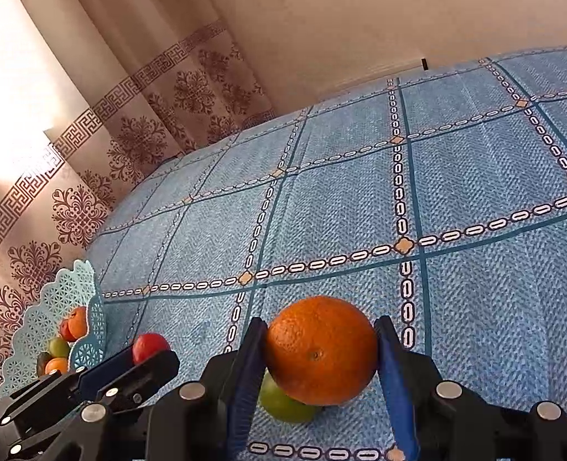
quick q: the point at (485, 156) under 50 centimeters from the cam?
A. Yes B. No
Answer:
A. Yes
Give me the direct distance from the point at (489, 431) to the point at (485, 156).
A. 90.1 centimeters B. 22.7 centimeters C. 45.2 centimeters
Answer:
B. 22.7 centimeters
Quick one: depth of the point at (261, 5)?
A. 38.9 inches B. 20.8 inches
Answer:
A. 38.9 inches
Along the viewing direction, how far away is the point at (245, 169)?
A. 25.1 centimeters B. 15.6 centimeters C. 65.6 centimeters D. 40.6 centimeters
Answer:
D. 40.6 centimeters
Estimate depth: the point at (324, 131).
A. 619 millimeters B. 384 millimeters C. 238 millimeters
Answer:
B. 384 millimeters
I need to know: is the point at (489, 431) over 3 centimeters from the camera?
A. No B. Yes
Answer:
B. Yes
